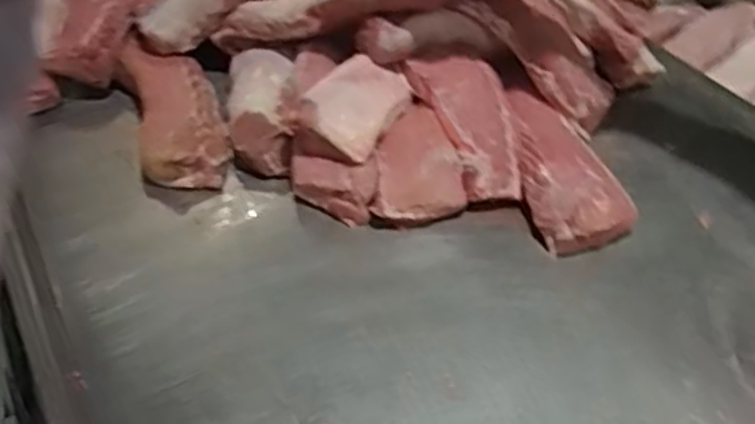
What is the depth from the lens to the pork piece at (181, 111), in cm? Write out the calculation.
Opposite edges: (134, 33), (177, 187)
Physical size across the line of sight ≈ 25.1 cm
Size in pixels = √((177 - 134)² + (187 - 33)²) = 160 px
Focal length ≈ 770 px
Depth = focal length × physical size / size in pixels = 770 × 25.1 / 160 = 120.8 cm
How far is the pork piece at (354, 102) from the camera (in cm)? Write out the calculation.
Opposite edges: (380, 66), (312, 154)
Physical size across the line of sight ≈ 16.4 cm
Size in pixels = √((380 - 312)² + (154 - 66)²) = 111 px
Depth = focal length × physical size / size in pixels = 770 × 16.4 / 111 = 113.8 cm
